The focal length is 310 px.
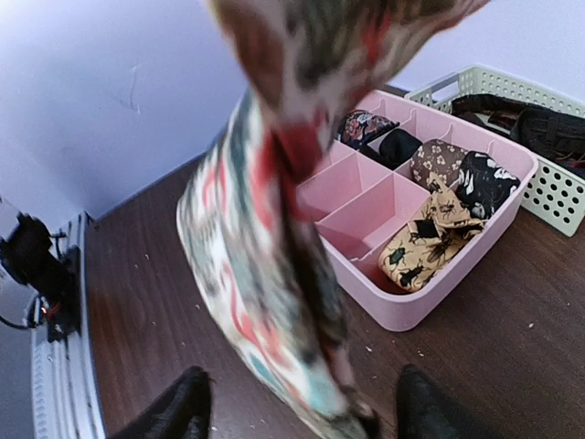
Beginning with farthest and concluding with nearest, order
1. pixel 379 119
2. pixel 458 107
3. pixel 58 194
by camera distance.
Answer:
pixel 58 194, pixel 458 107, pixel 379 119

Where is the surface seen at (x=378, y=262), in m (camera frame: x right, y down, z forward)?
(0.071, 0.038, 0.261)

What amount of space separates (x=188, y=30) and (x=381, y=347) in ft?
1.988

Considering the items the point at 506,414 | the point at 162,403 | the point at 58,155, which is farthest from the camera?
the point at 58,155

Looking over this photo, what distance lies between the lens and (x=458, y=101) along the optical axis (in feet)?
1.452

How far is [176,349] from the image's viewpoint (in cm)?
29.9

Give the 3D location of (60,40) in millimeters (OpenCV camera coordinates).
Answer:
(-426, -319, 382)

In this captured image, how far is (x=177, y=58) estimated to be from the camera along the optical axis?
51.8cm

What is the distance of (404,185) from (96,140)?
56.0 cm

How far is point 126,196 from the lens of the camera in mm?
589

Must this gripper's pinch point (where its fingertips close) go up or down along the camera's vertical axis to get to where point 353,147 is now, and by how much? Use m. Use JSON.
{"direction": "up", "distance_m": 0.138}

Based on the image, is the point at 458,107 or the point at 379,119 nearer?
the point at 379,119

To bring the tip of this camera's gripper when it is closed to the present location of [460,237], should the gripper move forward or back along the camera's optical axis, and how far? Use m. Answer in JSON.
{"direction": "forward", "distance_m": 0.136}

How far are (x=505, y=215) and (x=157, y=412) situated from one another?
0.974 ft

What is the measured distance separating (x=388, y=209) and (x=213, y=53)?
0.470 m

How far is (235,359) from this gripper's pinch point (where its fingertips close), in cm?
21.4

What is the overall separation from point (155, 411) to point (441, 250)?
9.10 inches

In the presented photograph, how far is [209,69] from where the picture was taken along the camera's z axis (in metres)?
0.557

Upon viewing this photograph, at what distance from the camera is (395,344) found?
0.254 metres

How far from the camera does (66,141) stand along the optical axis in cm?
47.9

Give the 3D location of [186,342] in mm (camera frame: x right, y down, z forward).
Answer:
(-120, 135, 304)

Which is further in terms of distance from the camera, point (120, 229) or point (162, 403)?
point (120, 229)

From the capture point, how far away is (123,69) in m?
0.475

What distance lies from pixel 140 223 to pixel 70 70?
325 millimetres

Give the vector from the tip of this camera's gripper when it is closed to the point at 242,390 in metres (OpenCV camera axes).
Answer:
(-0.052, 0.105, 0.162)

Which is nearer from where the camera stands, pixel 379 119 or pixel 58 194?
pixel 379 119

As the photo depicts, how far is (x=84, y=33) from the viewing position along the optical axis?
15.73 inches
